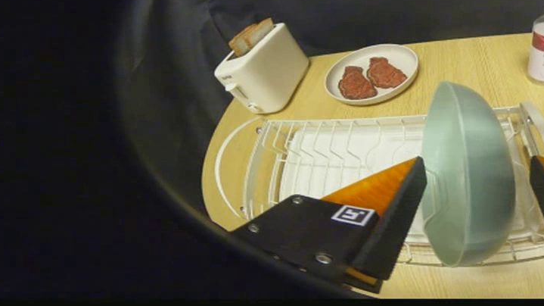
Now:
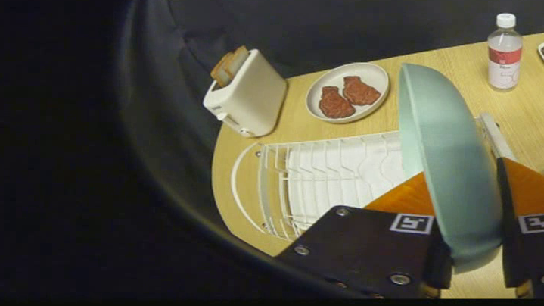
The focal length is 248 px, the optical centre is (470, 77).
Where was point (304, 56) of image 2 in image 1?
[332, 36]
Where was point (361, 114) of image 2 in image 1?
[382, 97]
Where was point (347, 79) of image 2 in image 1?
[373, 60]
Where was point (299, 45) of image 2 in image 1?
[328, 25]
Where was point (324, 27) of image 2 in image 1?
[357, 7]
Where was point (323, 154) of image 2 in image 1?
[334, 135]
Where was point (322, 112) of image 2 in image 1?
[340, 92]
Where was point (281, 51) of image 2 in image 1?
[310, 31]
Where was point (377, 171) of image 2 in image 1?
[391, 159]
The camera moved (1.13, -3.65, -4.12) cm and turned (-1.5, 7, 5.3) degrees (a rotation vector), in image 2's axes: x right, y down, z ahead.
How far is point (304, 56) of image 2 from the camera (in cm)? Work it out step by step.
Match in image 1: (332, 36)
Lens distortion: too large to triangulate
Estimated depth: about 59.0 cm
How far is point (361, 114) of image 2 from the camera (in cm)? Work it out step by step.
Match in image 1: (382, 97)
Lens distortion: too large to triangulate
Estimated depth: about 42.0 cm
